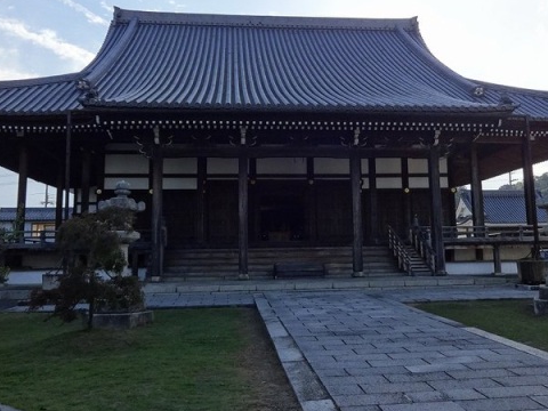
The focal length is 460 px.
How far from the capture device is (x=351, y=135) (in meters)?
13.4

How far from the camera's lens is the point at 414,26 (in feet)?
70.9

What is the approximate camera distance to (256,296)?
427 inches

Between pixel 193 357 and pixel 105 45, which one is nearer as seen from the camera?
pixel 193 357

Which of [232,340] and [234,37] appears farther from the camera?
[234,37]

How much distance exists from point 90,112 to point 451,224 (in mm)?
12447

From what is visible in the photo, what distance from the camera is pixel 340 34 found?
2101 centimetres

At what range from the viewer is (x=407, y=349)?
5542mm

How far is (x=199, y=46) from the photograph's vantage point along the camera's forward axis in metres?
19.2

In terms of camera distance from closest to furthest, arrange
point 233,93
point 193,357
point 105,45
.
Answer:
point 193,357 → point 233,93 → point 105,45

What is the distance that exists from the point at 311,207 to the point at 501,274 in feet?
21.2

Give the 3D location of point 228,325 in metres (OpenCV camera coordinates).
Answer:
(-0.72, 1.94, 7.52)

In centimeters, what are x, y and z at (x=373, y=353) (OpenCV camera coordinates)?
(117, 172, 541)

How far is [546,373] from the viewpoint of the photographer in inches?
174

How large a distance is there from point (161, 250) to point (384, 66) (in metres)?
11.4

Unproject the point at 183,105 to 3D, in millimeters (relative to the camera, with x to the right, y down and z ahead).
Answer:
(-2291, -2531, 11690)

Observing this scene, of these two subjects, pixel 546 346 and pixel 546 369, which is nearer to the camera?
pixel 546 369

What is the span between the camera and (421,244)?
14489 mm

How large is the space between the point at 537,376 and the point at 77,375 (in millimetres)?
4492

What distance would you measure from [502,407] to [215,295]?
8.33m

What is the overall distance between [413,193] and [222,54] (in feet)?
30.8

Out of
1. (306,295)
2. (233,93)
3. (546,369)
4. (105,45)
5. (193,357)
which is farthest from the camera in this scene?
(105,45)

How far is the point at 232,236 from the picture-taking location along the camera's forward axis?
52.9 ft
